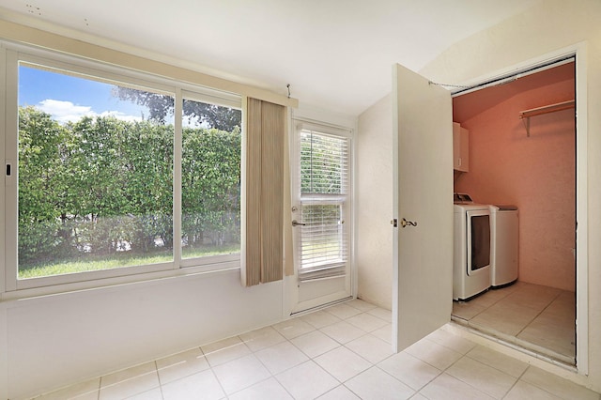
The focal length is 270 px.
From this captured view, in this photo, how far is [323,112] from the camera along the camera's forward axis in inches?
115

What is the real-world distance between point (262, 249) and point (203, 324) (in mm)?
766

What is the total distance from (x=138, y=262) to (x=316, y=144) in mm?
1968

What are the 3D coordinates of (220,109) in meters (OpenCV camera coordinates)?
(-0.72, -0.81, 2.38)

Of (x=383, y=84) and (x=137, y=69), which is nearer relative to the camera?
(x=137, y=69)

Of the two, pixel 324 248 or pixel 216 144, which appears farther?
pixel 324 248

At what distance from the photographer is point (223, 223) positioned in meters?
2.39

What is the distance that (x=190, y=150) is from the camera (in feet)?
7.30

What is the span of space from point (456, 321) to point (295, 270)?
5.00ft

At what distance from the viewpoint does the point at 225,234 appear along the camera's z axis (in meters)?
2.39

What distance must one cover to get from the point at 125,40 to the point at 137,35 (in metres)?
0.11

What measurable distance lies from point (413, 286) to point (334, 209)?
1287 mm

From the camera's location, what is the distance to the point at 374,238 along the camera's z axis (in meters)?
3.05

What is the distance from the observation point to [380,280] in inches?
118

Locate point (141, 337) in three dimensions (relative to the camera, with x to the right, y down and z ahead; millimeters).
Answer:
(-1155, 999, 1928)

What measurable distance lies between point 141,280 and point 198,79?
1.59 meters

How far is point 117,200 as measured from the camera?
1921 millimetres

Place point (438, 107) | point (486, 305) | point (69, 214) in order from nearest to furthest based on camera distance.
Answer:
point (69, 214), point (438, 107), point (486, 305)

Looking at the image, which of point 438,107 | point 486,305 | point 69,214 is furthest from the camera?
point 486,305

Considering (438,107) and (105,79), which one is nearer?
(105,79)

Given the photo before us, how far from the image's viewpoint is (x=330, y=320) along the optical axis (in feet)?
8.70

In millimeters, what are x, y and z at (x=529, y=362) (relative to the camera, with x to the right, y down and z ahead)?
(1652, 1177, 1919)

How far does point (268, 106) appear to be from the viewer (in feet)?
7.91
